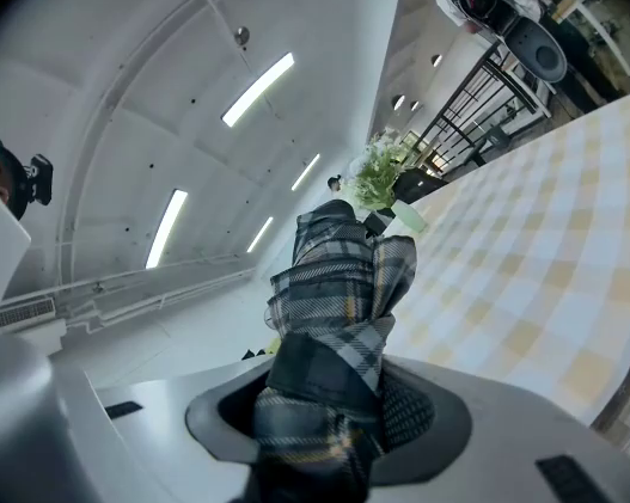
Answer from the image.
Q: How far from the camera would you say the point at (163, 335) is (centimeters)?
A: I'd say 244.4 centimeters.
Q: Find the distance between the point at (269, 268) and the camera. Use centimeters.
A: It's roughly 606.4 centimeters from the lens.
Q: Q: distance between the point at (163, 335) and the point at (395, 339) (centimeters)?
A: Around 373.7 centimeters, point to point.
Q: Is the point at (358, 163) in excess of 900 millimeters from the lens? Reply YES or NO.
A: NO
